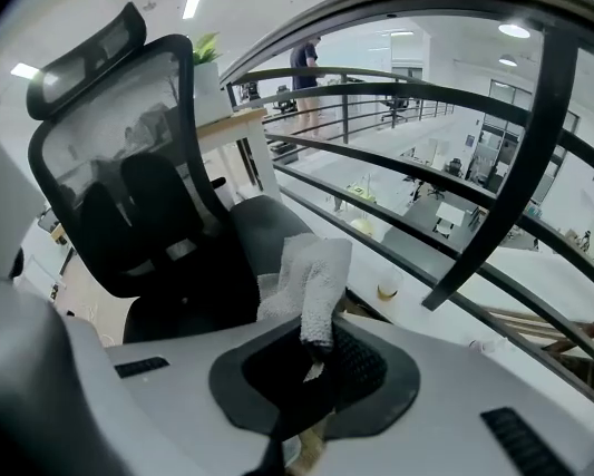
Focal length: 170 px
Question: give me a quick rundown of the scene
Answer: Wide-angle view of a bright office on an upper level, with a black mesh office chair on the left and a textured white cloth in front of the camera near the gripper. Dark metal railings run along the right, overlooking a lower floor with desks and chairs. Someone is standing in the background near the top, and there's a green plant in a white pot behind the chair.

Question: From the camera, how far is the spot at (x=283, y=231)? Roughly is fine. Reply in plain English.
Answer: Roughly 8 inches.

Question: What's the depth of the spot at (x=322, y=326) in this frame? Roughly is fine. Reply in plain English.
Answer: Somewhere near 3 inches.

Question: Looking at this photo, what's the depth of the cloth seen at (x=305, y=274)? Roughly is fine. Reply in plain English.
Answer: Around 5 inches.

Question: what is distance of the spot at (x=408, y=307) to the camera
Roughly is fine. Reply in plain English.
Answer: About 21 inches from the camera.

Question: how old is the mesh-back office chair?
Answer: Can't tell the chair's age from a photo.

